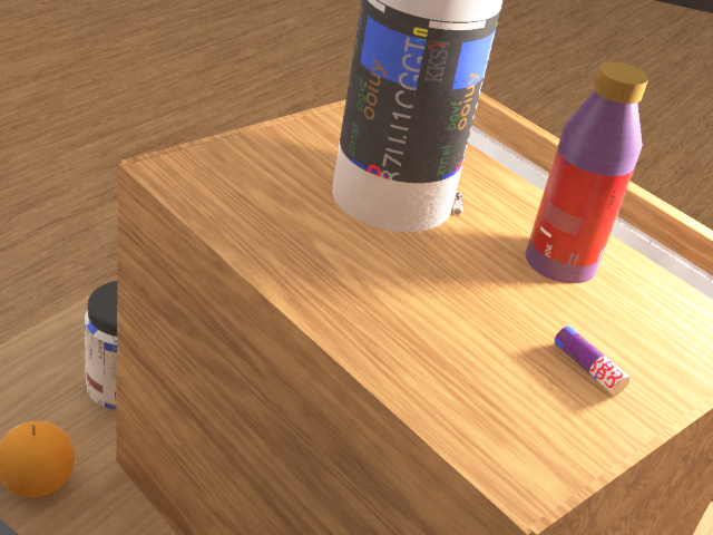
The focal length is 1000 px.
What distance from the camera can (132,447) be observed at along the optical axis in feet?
2.794

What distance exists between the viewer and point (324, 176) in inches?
28.97

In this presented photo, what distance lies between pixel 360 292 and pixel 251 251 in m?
0.077

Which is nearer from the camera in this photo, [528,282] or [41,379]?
[528,282]

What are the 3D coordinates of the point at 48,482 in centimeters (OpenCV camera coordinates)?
(-25.2, 17.5, 81.9)

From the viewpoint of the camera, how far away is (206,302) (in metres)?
0.672

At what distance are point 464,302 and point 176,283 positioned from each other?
0.665 feet

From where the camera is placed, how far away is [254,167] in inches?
28.79

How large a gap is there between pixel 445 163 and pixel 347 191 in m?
0.072

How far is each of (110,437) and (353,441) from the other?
0.395 metres

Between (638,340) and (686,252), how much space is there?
0.177 meters

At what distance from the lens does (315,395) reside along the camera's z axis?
604 millimetres

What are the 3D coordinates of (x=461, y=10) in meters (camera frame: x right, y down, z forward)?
(0.063, -0.154, 0.599)

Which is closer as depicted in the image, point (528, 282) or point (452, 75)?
point (452, 75)

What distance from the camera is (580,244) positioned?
2.143ft

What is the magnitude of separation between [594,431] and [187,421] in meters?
0.324

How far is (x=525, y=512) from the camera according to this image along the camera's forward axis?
506 mm

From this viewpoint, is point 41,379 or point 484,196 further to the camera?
point 41,379

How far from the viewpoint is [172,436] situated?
0.782 m

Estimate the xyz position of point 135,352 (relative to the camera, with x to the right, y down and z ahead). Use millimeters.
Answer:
(-174, 67, 786)

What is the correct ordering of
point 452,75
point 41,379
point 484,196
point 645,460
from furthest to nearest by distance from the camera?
1. point 41,379
2. point 484,196
3. point 452,75
4. point 645,460

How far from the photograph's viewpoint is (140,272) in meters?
0.734

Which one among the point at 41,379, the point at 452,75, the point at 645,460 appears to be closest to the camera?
the point at 645,460
